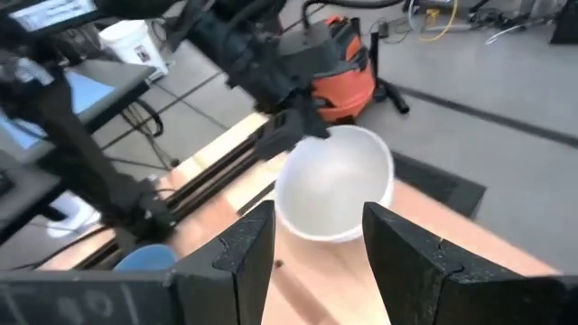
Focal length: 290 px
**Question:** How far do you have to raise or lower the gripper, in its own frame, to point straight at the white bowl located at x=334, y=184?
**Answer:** 0.122 m down

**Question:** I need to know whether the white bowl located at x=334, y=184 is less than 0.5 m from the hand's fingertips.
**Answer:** yep

